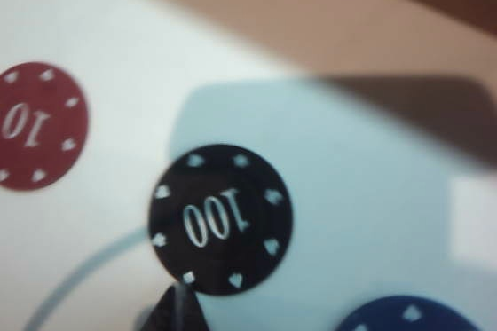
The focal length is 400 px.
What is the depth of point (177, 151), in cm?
11.1
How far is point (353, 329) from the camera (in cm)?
9.5
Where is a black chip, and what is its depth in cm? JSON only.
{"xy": [222, 208], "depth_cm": 10.6}
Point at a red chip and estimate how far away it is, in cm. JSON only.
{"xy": [30, 122], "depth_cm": 12.2}
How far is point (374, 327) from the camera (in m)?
0.09
